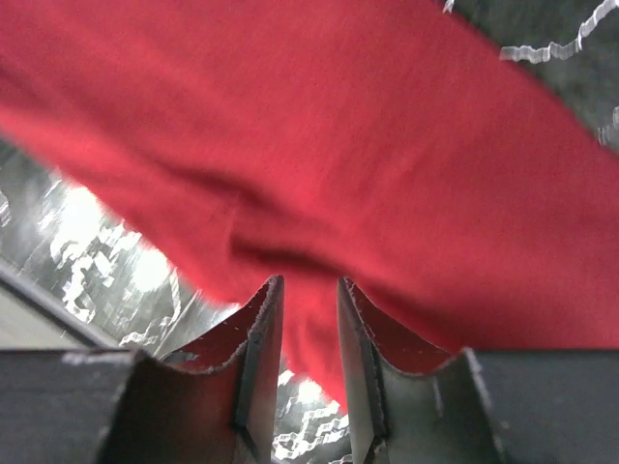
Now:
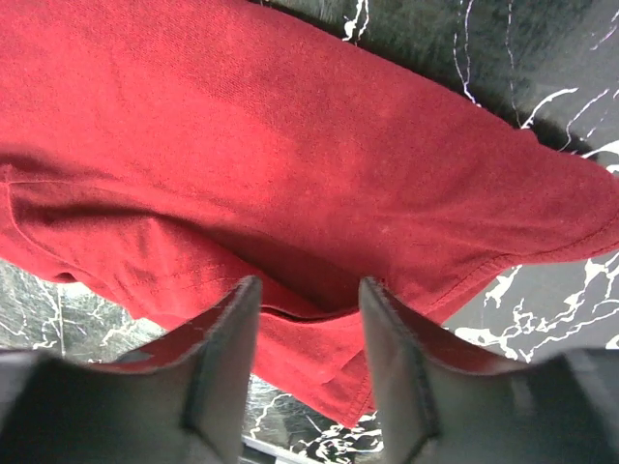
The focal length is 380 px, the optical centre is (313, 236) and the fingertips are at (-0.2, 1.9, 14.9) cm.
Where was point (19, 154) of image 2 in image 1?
[253, 183]
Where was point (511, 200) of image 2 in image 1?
out of view
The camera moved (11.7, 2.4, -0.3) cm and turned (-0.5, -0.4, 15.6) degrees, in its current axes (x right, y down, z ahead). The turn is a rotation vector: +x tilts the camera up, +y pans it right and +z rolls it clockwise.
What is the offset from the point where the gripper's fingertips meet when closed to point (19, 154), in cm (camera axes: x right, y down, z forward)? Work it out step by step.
Same point in image 1: (253, 183)
Lens distortion: small
Without the rotation = (253, 183) rotated by (0.5, 0.4, -15.6) degrees = (243, 197)
Disparity in x = 243 - 19 = 224 px
Pixels from centre = 243 - 313 = -70 px
Depth = (focal length · move right - pixels from centre · move ahead) / disparity = (380 · 11.7 - (-70) · (-0.3)) / 224 = (4446 - 21) / 224 = 4425 / 224 = 19.8 cm
Right of the camera ≈ -15.5 cm
Down from the camera ≈ -4.3 cm
Offset = (right, down, depth) - fingertips = (-15.5, -4.3, 19.8) - (-0.2, 1.9, 14.9) = (-15.3, -6.2, 4.9) cm
If I closed now, would that point be between the fingertips? no
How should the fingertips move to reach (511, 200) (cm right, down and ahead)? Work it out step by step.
Same point in image 1: out of view, so can't triangulate
Depth ≈ 14.9 cm
Right of the camera = (x - centre x) · depth / focal length = (511 - 313) · 14.9 / 380 = 7.8 cm
Down from the camera = (y - centre y) · depth / focal length = (200 - 236) · 14.9 / 380 = -1.4 cm
Offset = (right, down, depth) - fingertips = (7.8, -1.4, 14.9) - (-0.2, 1.9, 14.9) = (8.0, -3.3, 0.0) cm
If I closed now, would that point be between the fingertips? no
